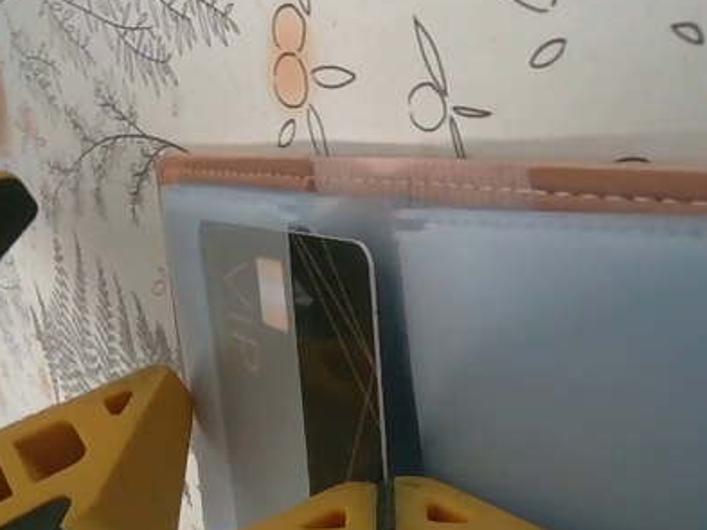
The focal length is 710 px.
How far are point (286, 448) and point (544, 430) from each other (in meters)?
0.057

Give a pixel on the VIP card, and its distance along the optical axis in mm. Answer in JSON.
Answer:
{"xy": [283, 371], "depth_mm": 123}

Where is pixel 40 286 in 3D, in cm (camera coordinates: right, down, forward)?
(-11.9, 0.8, 27.5)

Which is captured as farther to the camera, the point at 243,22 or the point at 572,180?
the point at 243,22

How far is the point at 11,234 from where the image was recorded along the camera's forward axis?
0.700 feet

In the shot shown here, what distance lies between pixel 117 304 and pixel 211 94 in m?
0.094

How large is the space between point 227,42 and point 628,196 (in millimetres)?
84

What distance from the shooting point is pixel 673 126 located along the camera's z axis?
2.68 inches

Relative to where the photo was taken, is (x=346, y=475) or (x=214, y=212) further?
(x=214, y=212)

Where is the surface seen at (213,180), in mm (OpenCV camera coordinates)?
(-27, -17, 141)

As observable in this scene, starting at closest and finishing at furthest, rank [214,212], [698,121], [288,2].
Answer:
[698,121] < [288,2] < [214,212]

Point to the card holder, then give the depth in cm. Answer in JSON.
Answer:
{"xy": [670, 353], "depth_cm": 7.0}

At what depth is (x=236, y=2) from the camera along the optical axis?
124 millimetres

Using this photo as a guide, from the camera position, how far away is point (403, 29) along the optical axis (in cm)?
9.4

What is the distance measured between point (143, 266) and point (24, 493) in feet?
0.258

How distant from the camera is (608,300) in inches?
2.93

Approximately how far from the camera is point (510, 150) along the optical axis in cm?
8.5

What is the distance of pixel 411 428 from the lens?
104mm

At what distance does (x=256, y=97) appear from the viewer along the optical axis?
126 mm
